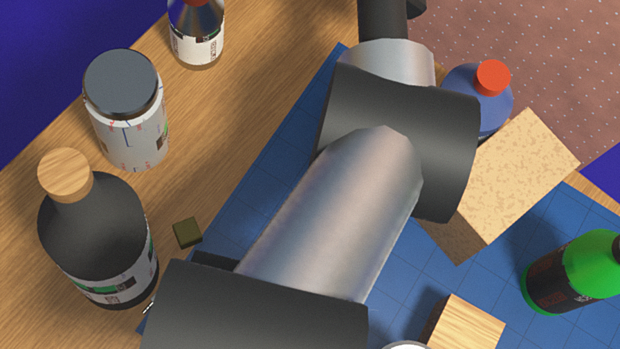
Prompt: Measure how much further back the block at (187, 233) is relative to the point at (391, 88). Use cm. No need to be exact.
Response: 17

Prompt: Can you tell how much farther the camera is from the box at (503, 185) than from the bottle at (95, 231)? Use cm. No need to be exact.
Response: 18

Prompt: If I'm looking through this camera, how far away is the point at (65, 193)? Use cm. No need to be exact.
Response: 47

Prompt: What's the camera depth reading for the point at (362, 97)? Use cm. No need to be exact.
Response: 58

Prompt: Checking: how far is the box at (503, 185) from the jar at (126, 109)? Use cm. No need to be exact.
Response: 34

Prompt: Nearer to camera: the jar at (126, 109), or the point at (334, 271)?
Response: point at (334, 271)

